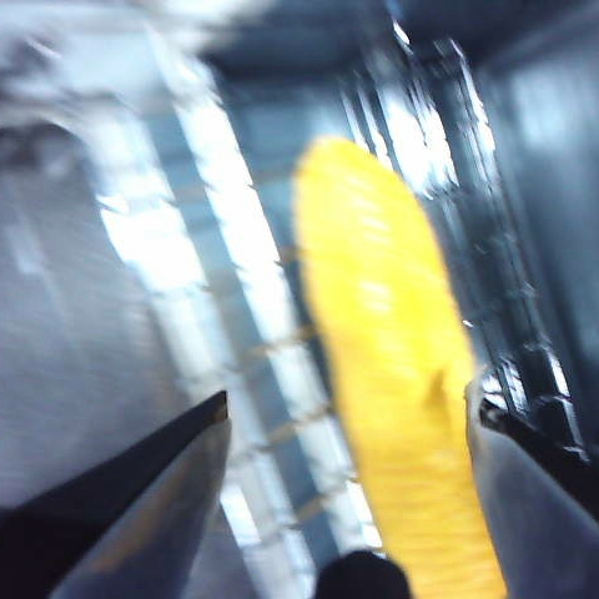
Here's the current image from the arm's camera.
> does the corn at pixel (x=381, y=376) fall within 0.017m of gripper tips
no
